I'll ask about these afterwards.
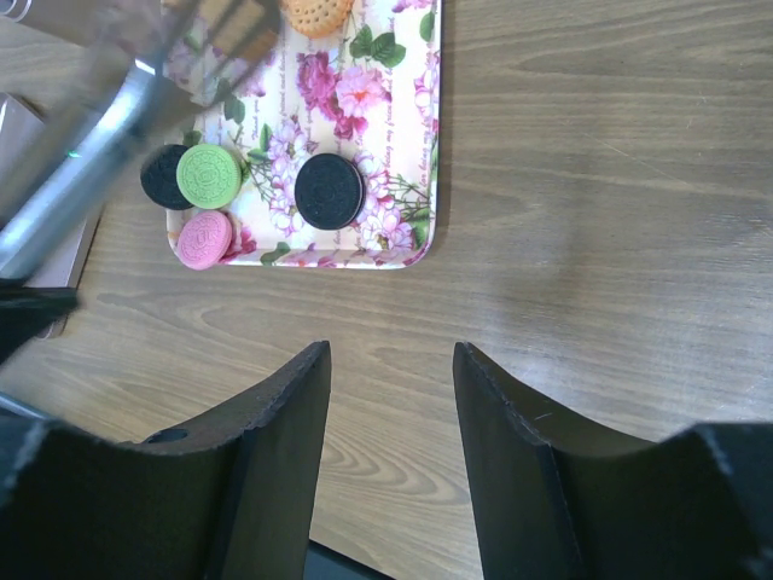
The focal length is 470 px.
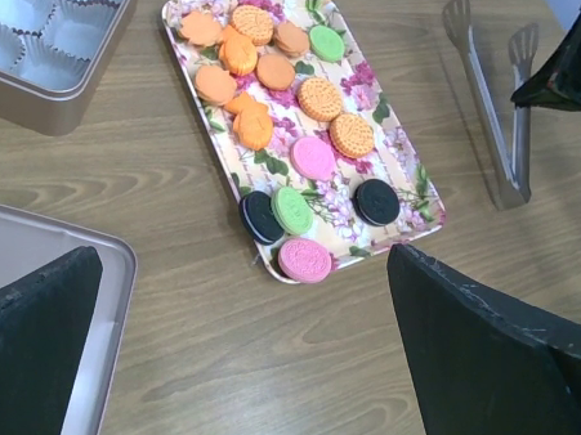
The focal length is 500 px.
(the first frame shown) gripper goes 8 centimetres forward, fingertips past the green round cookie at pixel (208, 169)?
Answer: Nope
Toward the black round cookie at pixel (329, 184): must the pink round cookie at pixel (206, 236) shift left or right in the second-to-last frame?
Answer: right
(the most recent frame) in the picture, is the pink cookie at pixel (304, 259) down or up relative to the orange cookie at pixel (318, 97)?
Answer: down
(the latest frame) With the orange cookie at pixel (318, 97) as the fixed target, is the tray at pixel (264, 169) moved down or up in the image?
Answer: up
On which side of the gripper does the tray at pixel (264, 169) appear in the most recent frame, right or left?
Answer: right
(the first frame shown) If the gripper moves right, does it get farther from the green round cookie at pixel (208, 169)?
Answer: Yep
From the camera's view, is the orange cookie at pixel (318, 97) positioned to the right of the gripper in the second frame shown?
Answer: Yep
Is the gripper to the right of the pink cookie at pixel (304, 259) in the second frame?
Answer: Nope
